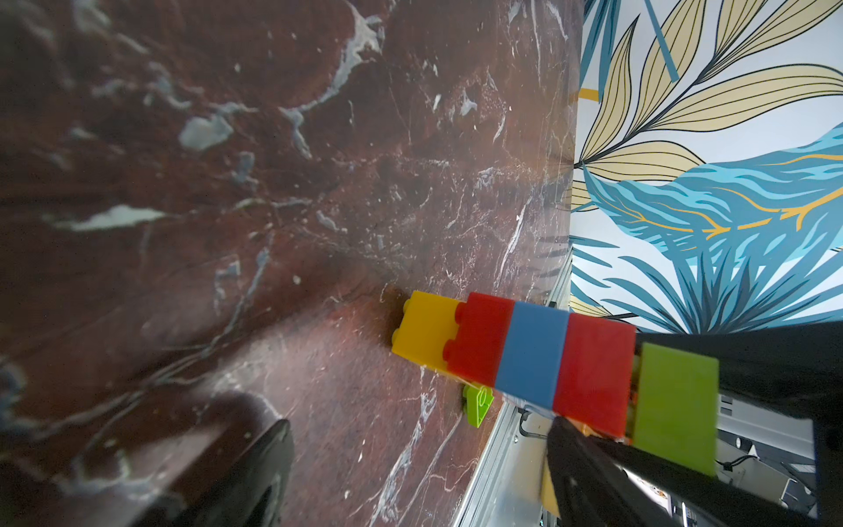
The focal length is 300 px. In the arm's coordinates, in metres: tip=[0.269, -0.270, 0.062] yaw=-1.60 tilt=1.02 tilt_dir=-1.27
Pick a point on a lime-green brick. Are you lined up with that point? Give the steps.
Lime-green brick: at (674, 432)
Where the gripper would land, going straight down: (325, 382)
Gap right in the image ≈ 0.038 m
Gap up in the image ≈ 0.003 m
Image right, in the arm's axes = (cos(yaw), sin(yaw)) = (cos(-1.60), sin(-1.60)) = (-0.029, -1.000)
Image up, in the arm's axes = (-sin(yaw), cos(yaw)) = (1.000, -0.029)
Move = gap right × image right + gap up × image up = 0.038 × (-0.029, -1.000) + 0.003 × (1.000, -0.029) = (0.002, -0.038) m
Target = tip + move = (0.269, -0.270) + (0.002, -0.038) = (0.271, -0.308) m
Distance to move = √(0.002² + (-0.038)²) = 0.038 m
Lined up (within 0.02 m)? 0.038 ≥ 0.02, so no
